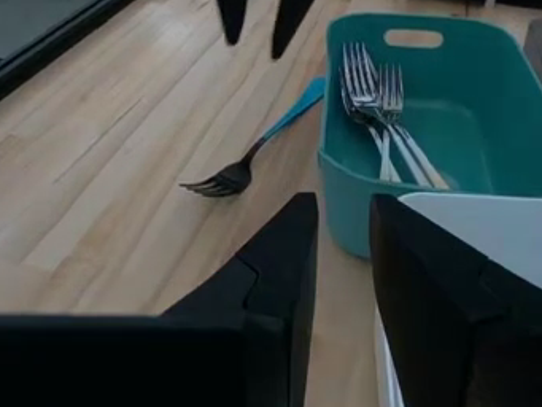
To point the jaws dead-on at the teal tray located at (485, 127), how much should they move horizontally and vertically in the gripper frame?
5.5 inches right, 3.4 inches down
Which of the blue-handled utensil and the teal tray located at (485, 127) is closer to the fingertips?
the blue-handled utensil
